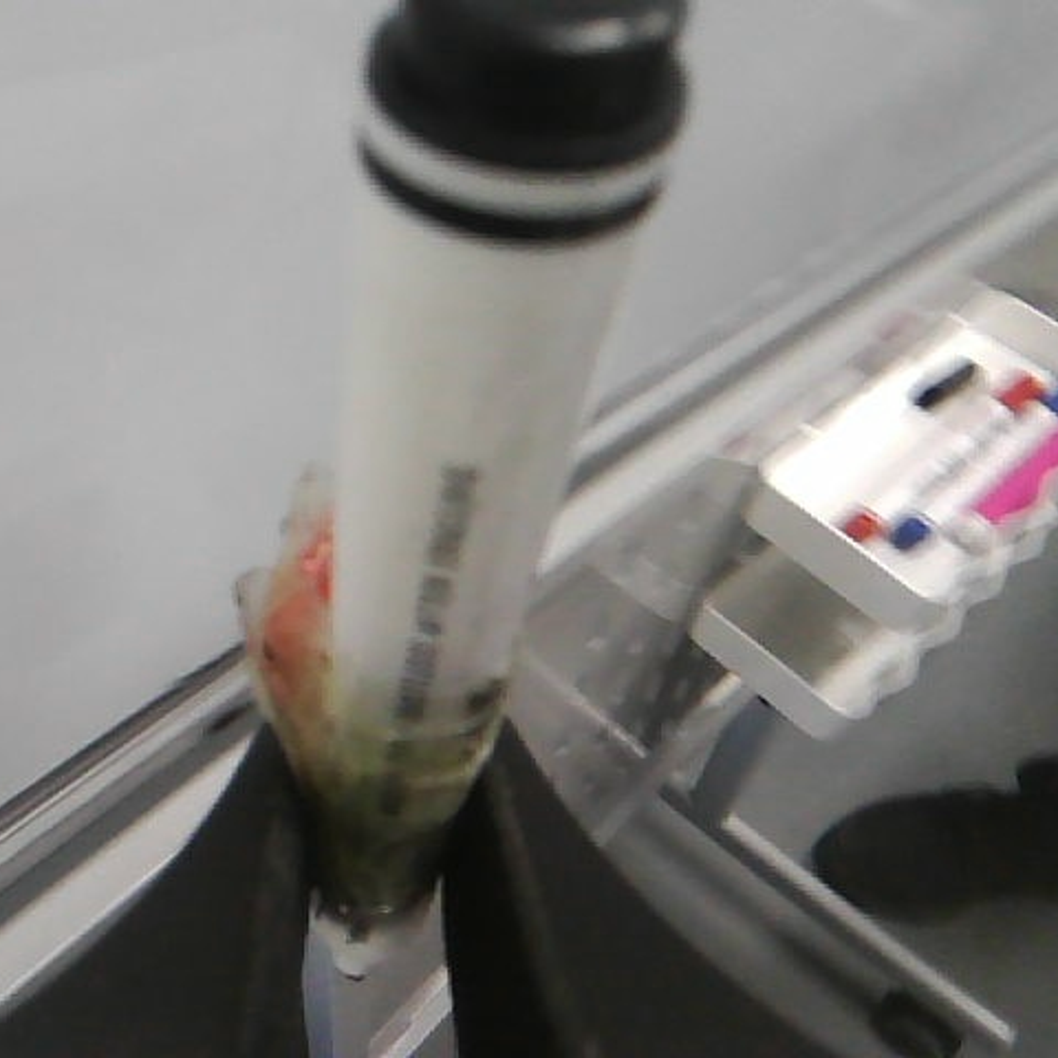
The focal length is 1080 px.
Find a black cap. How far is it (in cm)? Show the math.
Location: (552, 87)
Edge pixels: (369, 85), (682, 85)
Size in pixels = 682 - 369 = 313 px
Actual size ≈ 1.5 cm
Distance = focal length * actual size / size in pixels = 1080 * 1.5 / 313 = 5.2 cm
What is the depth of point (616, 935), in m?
0.07
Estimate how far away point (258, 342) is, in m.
0.17
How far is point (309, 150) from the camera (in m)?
0.15
